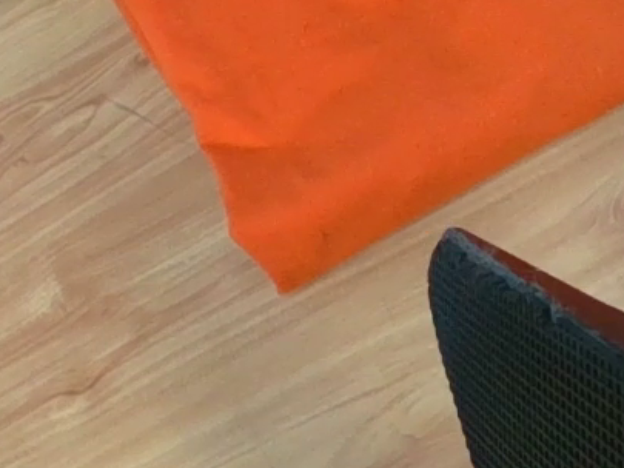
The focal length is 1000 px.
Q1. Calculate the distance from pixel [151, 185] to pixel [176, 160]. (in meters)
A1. Approximately 0.016 metres.

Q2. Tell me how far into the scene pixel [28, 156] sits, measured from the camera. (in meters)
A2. Estimated at 0.455 metres.

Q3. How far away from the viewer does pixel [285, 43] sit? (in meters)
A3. I'd say 0.400 metres.

